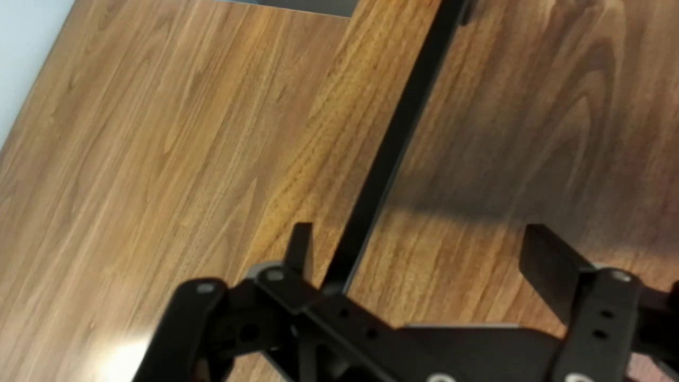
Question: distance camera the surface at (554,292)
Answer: about 5.3 inches

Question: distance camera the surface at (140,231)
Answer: about 17.3 inches

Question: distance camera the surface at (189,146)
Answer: about 17.3 inches

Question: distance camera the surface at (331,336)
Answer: about 3.3 inches

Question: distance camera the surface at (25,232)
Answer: about 20.7 inches

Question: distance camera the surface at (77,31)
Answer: about 23.5 inches

